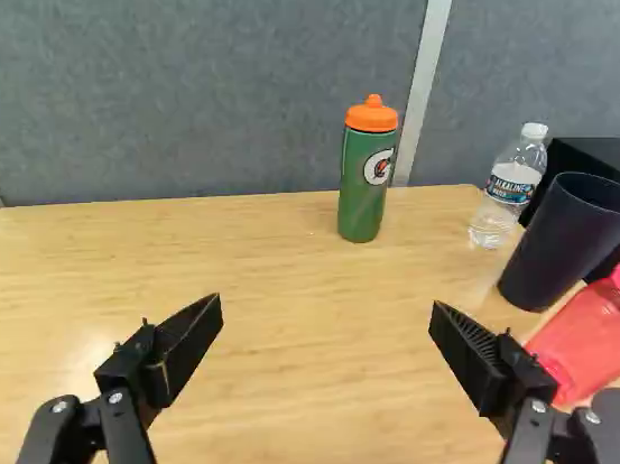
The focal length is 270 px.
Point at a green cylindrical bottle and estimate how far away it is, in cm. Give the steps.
Position in the image: (358, 194)
Edge pixels: (361, 242), (374, 94)
Size in the image = √((374 - 361)² + (242 - 94)²) = 149 px
Actual size ≈ 22.0 cm
Distance = focal length · actual size / size in the image = 270 · 22.0 / 149 = 39.9 cm
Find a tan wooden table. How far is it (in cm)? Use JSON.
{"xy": [293, 334], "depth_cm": 33.0}
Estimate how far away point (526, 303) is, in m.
0.358
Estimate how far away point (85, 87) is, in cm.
43.7
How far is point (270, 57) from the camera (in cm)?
45.1
